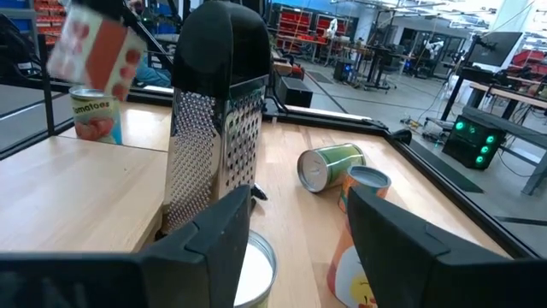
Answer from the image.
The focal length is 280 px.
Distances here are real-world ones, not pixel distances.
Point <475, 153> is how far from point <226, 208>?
13.5 ft.

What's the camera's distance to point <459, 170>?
10.6 ft.

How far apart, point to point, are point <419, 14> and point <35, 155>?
18.2 ft.

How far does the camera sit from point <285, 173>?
1.6 ft.

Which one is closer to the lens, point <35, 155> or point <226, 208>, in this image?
Point <226, 208>.

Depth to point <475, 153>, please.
11.0 ft.

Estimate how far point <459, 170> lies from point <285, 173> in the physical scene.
11.5 ft.

